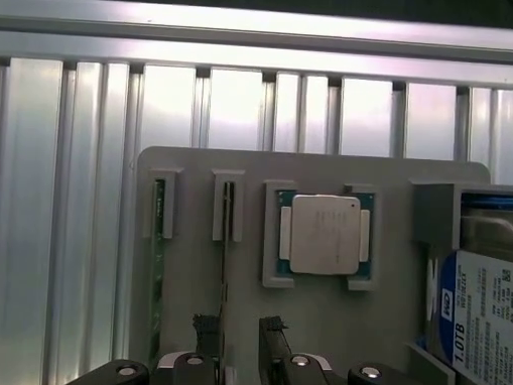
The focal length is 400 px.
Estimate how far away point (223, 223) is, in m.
0.207
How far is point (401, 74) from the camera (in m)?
0.241
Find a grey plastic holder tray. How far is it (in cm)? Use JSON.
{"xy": [338, 324], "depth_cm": 22.7}
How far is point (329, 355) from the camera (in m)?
0.226
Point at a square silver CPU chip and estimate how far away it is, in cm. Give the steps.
Position in the image: (325, 238)
Opposite edges: (324, 274), (326, 196)
Span in the image = √((326 − 324)² + (274 − 196)²) = 78 px
Physical span ≈ 4.3 cm
Depth = focal length × physical span / span in the image = 400 × 4.3 / 78 = 22.1 cm
